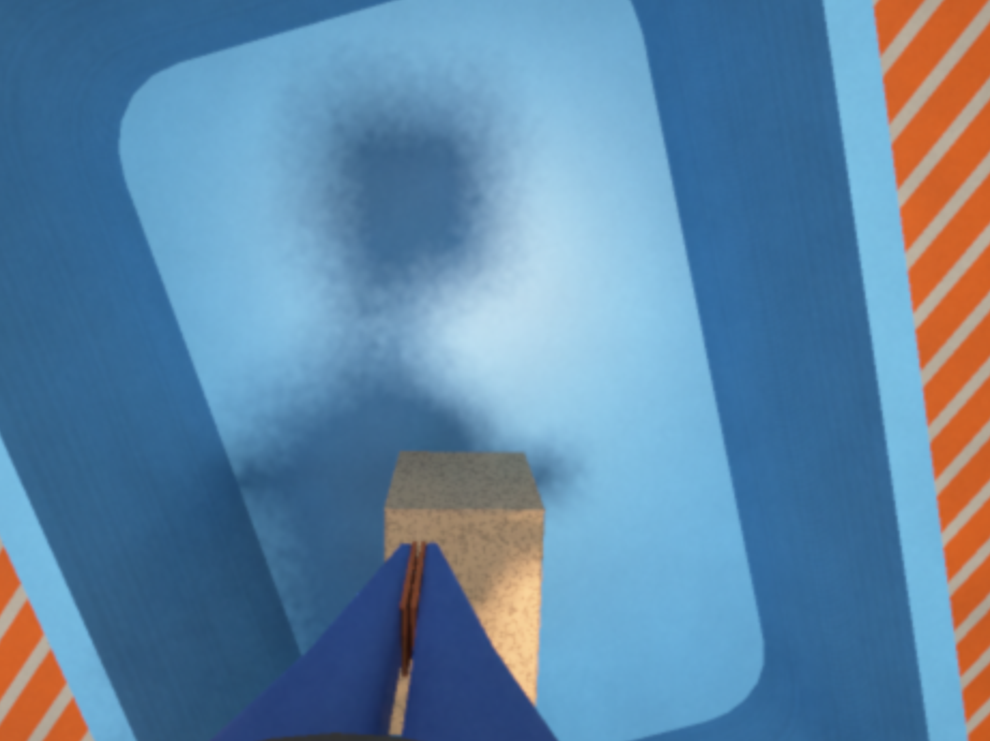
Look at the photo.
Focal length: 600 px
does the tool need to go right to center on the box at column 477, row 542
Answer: Yes.
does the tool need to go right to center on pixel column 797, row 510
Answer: Yes.
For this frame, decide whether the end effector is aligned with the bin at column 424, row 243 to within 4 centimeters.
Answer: No.
